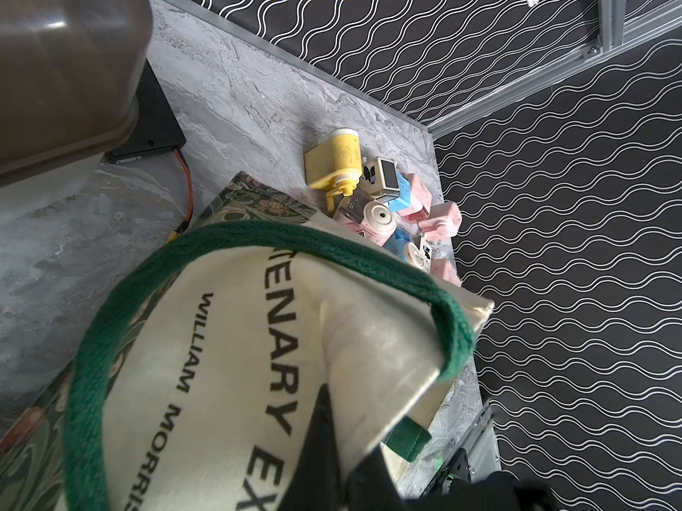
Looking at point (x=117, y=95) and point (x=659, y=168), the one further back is point (x=659, y=168).
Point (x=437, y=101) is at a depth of 71.8 centimeters.
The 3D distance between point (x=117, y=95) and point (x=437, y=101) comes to 75.2 centimeters.
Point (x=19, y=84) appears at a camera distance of 9.1 centimeters.
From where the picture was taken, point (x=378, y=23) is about 45.7 centimeters away.
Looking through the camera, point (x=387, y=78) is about 59.3 centimeters away.
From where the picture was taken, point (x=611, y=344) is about 61.1 centimeters away.
